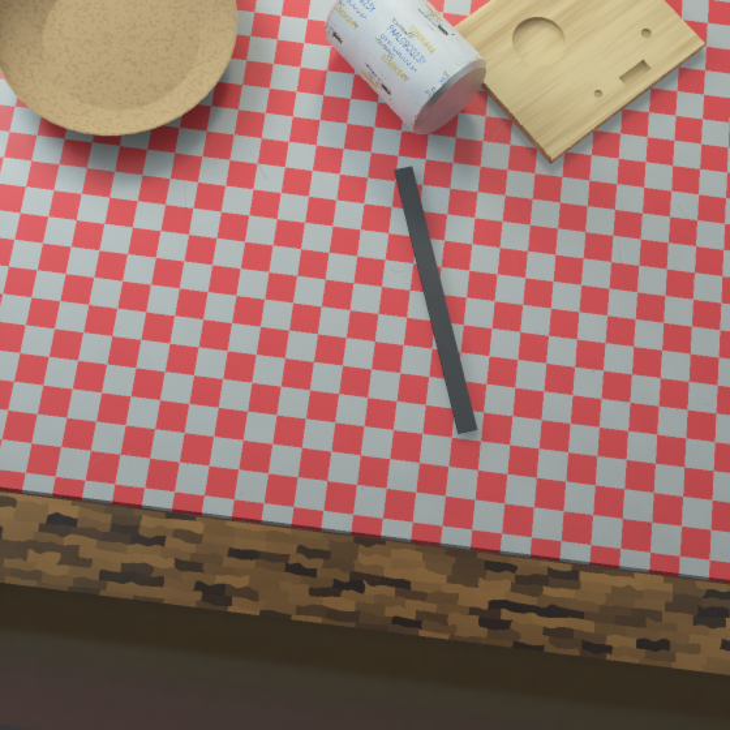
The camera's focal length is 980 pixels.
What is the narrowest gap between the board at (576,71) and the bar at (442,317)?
3.5 inches.
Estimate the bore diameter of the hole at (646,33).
0.3 inches.
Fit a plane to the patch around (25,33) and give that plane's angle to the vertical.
62°.
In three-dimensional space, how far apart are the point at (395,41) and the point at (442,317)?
8.0 inches.
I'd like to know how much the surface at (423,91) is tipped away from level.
41°.
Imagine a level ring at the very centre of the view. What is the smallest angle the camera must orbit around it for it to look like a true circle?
13°.
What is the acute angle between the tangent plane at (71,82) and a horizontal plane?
0°.
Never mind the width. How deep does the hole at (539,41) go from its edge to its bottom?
0.2 inches.
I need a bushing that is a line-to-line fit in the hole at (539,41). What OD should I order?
1.7 inches.
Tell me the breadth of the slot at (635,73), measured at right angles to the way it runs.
0.4 inches.
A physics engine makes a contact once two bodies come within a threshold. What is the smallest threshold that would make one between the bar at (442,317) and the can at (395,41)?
1.0 inches.
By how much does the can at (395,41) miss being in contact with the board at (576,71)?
0.6 inches.
